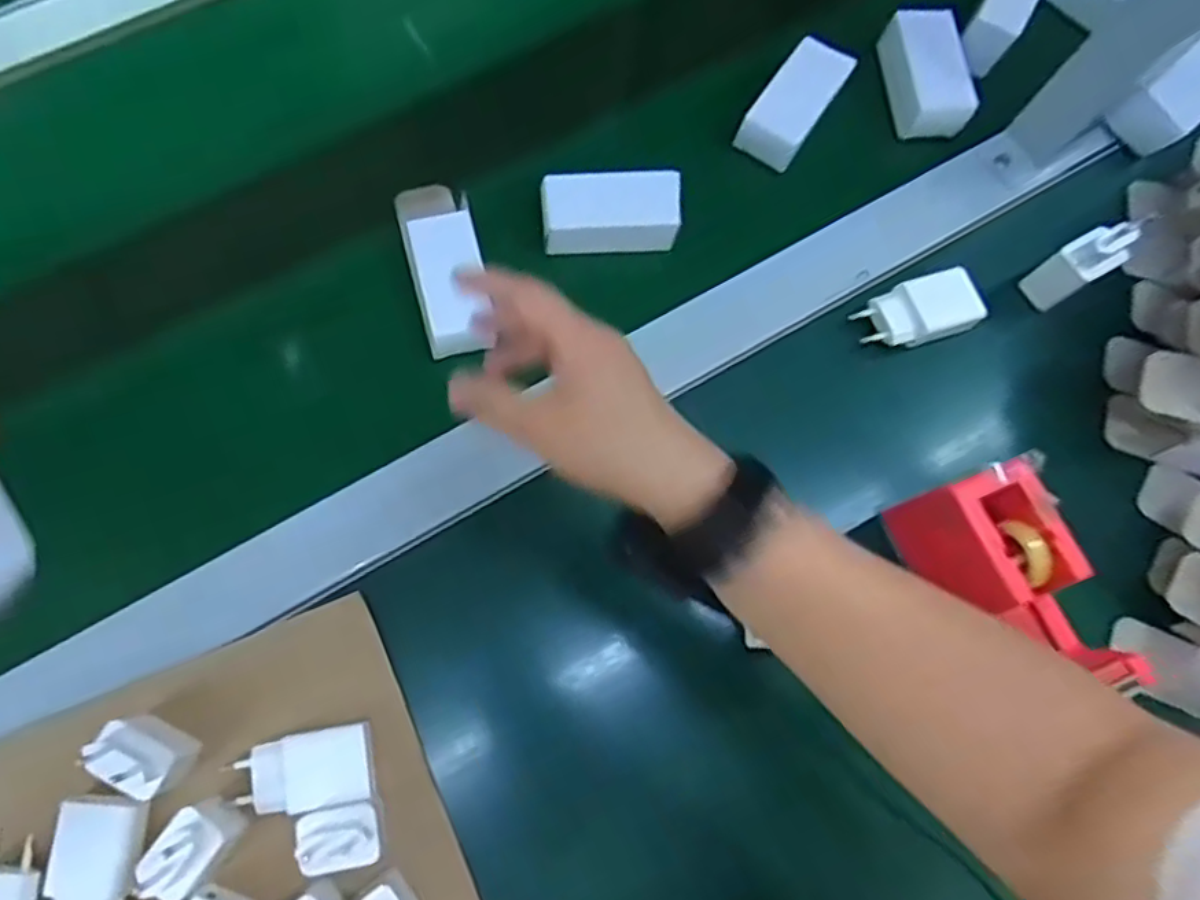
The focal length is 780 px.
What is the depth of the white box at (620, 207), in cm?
54.5
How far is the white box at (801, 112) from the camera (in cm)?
58.0
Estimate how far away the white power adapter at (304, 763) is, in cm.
42.9
